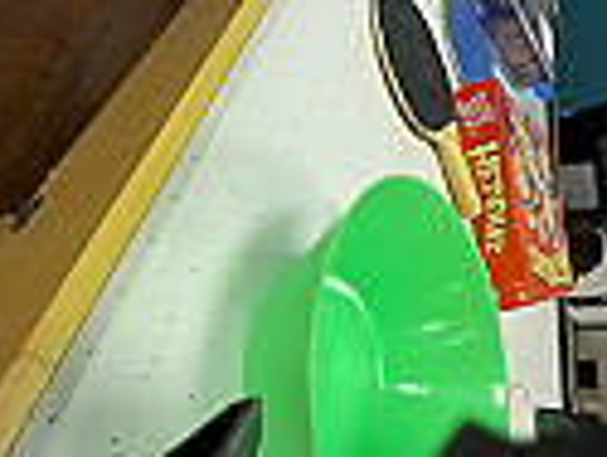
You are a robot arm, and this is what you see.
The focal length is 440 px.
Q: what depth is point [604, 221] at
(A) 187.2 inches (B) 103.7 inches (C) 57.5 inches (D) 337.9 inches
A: (C) 57.5 inches
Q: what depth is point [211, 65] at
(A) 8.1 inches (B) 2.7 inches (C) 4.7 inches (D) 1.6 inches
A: (A) 8.1 inches
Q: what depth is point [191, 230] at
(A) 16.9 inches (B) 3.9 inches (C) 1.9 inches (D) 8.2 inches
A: (D) 8.2 inches
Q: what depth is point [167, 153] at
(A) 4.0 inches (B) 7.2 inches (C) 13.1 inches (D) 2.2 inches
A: (B) 7.2 inches
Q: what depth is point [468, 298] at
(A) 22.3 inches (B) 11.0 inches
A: (B) 11.0 inches
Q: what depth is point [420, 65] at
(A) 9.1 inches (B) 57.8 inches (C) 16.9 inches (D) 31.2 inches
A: (C) 16.9 inches
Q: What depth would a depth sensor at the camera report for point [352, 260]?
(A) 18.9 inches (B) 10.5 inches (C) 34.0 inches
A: (B) 10.5 inches
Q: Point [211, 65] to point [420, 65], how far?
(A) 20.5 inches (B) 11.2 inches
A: (B) 11.2 inches
